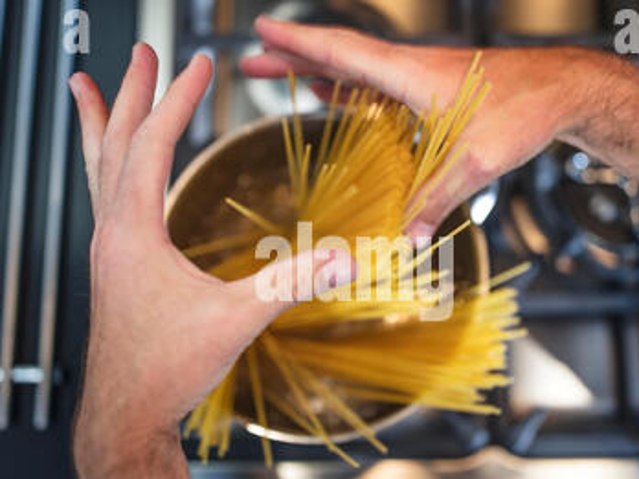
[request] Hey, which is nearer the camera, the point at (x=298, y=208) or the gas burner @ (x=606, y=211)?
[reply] It looks like the point at (x=298, y=208) is nearer.
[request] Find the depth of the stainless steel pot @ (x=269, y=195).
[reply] The stainless steel pot @ (x=269, y=195) sits about 49.4 centimetres away.
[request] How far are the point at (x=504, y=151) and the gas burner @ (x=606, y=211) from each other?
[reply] 15.8 centimetres
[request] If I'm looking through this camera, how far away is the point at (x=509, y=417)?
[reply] The point at (x=509, y=417) sits about 59.3 centimetres away.
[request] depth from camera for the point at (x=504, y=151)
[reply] Approximately 48.7 centimetres.
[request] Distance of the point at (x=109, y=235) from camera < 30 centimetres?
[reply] No.
